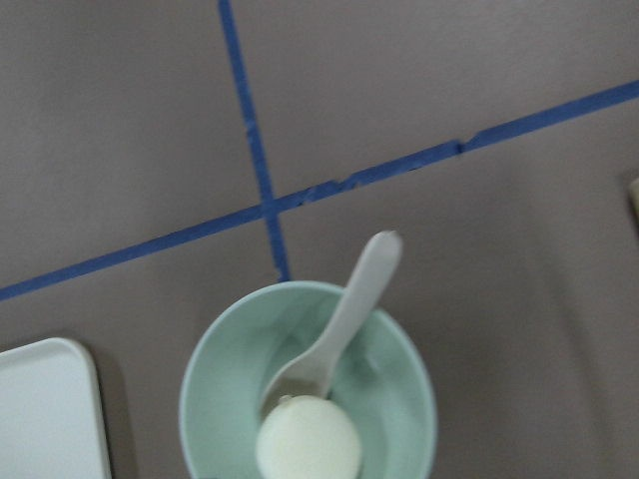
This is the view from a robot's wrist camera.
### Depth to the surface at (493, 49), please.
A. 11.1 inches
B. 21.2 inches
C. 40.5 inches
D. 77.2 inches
A

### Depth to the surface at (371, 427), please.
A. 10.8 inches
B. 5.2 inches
A

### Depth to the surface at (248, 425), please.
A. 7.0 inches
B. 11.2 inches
B

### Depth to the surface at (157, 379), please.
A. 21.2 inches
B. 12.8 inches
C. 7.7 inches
B

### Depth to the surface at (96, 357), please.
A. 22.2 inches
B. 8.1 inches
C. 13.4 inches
C

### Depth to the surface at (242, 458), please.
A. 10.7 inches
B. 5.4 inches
A

